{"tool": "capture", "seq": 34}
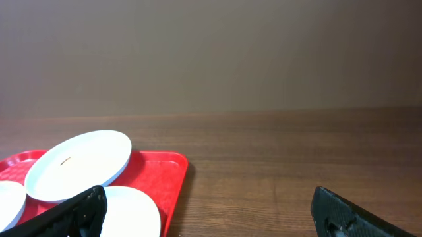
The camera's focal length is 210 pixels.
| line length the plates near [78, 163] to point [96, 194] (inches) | 16.0 |
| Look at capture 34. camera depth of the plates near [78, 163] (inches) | 16.8 |
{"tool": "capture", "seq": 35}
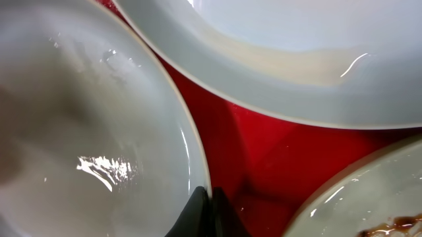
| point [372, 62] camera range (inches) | 3.2 |
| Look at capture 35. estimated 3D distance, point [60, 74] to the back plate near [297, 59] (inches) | 4.5 |
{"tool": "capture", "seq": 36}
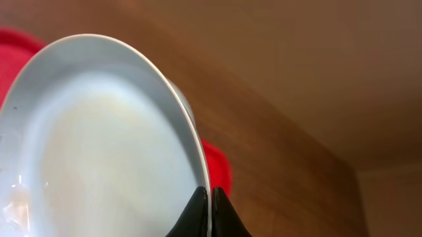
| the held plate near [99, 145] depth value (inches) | 4.8 |
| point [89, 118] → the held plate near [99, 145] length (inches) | 0.7 |
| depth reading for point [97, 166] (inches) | 4.9 |
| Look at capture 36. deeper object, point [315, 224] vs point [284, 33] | point [315, 224] |
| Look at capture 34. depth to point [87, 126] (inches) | 24.2 |
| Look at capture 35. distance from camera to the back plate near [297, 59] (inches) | 3.4 |
